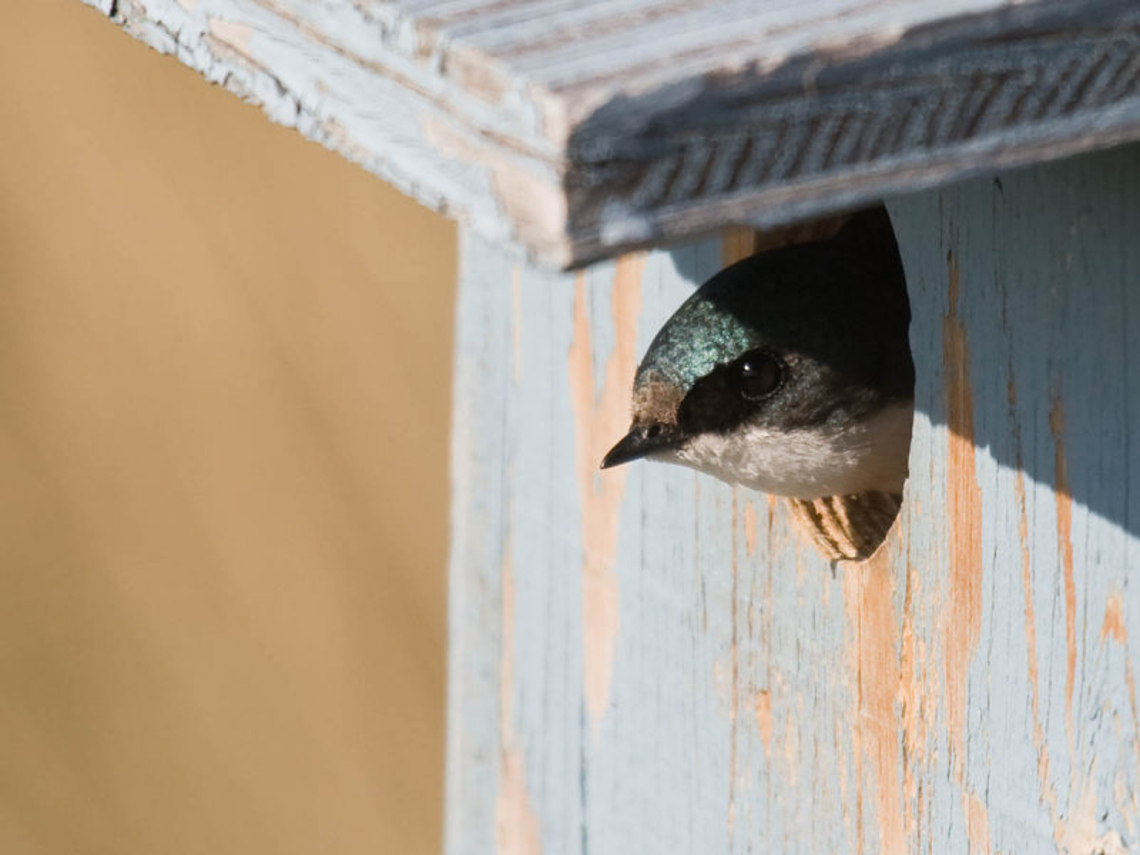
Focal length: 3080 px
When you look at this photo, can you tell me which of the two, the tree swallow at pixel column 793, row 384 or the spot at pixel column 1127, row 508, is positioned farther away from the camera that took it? The tree swallow at pixel column 793, row 384.
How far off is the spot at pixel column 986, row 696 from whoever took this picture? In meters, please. About 0.281 meters.
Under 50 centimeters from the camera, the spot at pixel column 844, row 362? Yes.
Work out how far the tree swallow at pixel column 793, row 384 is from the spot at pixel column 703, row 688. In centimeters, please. About 3.6 centimeters.
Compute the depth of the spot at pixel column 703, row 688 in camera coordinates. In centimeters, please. About 33.4 centimeters.
